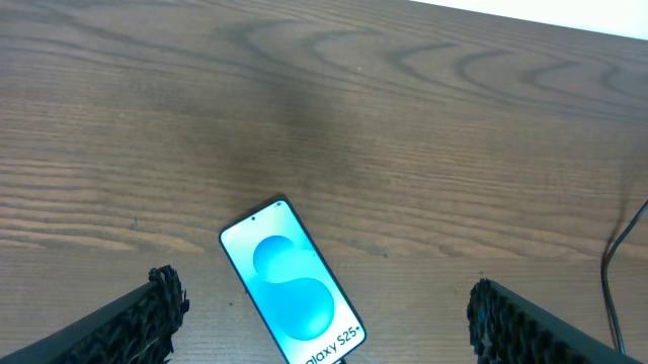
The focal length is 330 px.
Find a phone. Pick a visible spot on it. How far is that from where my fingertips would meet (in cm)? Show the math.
Where the fingertips would meet: at (323, 298), depth: about 9.5 cm
Phone: at (307, 311), depth: about 30.5 cm
Ahead = object depth - fingertip depth = 30.5 - 9.5 = 21.0 cm
Right of the fingertips: about -1.7 cm
Down from the fingertips: about 8.7 cm
Distance = sqrt(ahead^2 + right^2 + down^2) = sqrt(21.0^2 + (-1.7)^2 + 8.7^2) = 22.8 cm
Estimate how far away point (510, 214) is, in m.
0.388
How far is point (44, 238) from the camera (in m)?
0.291
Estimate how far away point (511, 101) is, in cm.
44.3
